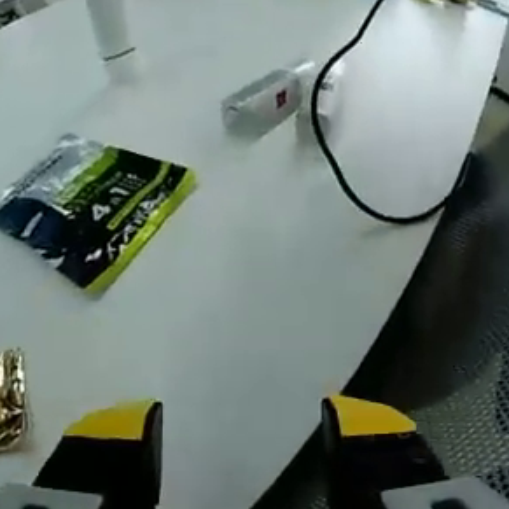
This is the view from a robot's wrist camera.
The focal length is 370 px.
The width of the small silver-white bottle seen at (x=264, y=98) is 4 centimeters.
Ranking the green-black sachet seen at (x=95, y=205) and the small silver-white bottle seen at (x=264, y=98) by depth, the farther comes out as the small silver-white bottle.
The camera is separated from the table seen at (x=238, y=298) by 20 centimeters.
